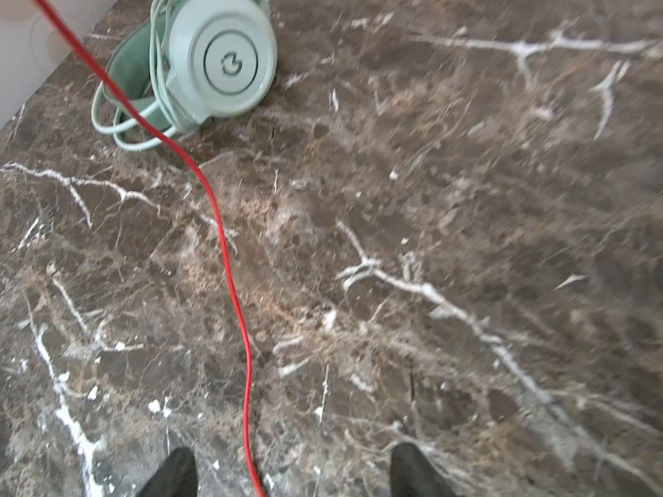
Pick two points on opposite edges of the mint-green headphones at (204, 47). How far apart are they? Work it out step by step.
Real size ≈ 14.8 cm
Opposite edges: (152, 4), (264, 96)
Size in pixels = √((264 - 152)² + (96 - 4)²) = 145 px
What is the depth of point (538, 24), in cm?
30.5
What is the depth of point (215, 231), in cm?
32.5
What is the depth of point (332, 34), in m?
0.383
